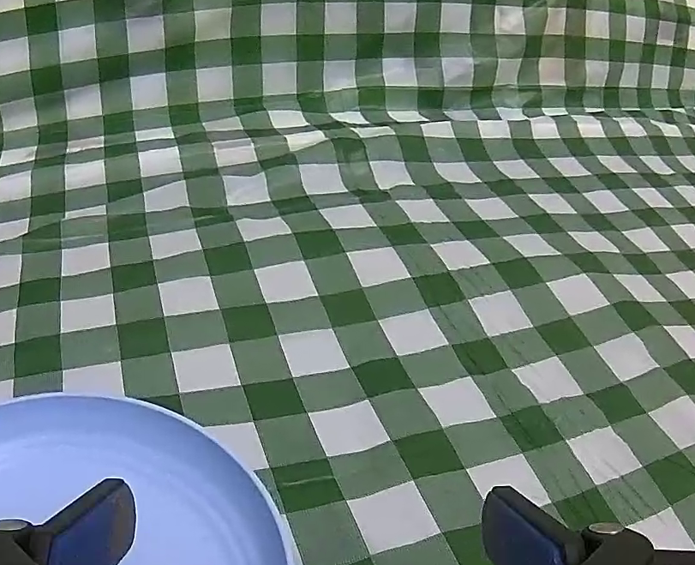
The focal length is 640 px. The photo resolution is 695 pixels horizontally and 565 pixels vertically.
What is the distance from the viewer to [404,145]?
1.765ft

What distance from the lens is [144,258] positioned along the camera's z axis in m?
0.401

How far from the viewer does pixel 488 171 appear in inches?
21.44

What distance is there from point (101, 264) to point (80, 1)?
26.6cm

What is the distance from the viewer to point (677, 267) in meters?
0.461

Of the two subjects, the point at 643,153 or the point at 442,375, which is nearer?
the point at 442,375

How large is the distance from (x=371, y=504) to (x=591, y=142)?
0.478 m

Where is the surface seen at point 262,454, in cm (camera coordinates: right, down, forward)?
(-4.0, 8.1, 29.3)

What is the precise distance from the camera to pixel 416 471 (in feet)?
0.950

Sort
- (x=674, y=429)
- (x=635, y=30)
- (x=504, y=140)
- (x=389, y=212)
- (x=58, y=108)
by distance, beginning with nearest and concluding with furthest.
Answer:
1. (x=674, y=429)
2. (x=389, y=212)
3. (x=58, y=108)
4. (x=504, y=140)
5. (x=635, y=30)

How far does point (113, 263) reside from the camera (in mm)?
394

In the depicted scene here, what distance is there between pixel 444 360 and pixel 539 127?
34.1cm

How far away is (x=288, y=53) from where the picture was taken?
1.892 ft

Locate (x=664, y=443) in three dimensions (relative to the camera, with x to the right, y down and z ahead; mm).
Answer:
(171, 82, 306)

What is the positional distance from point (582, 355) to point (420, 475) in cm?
13.8

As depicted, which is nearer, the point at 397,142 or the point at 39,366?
the point at 39,366

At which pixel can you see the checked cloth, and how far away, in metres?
[399, 153], 0.532 metres

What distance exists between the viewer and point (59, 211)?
1.454ft
